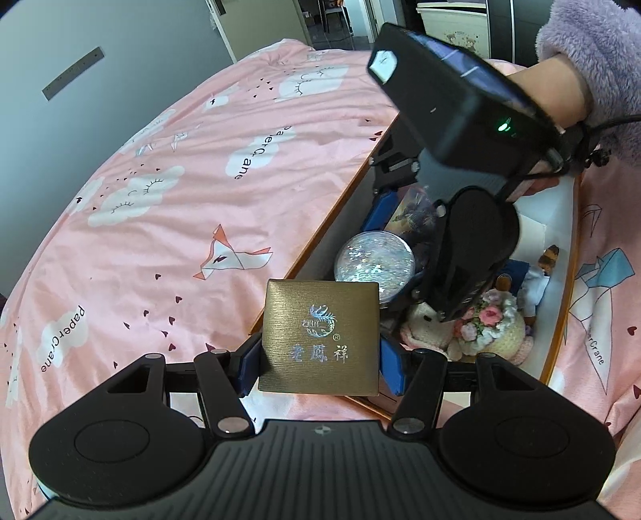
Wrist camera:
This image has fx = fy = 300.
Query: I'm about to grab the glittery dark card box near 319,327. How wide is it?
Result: 5.6 centimeters, roughly.
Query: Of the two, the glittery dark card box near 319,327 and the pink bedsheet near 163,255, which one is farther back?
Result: the pink bedsheet
